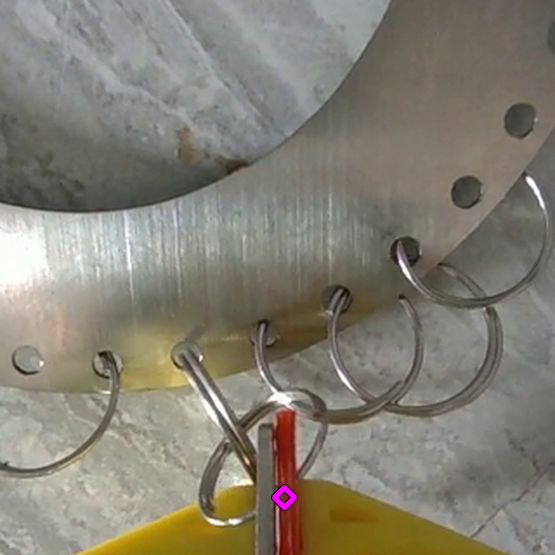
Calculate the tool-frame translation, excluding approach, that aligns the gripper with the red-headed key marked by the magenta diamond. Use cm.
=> right: 0.0 and up: 2.0
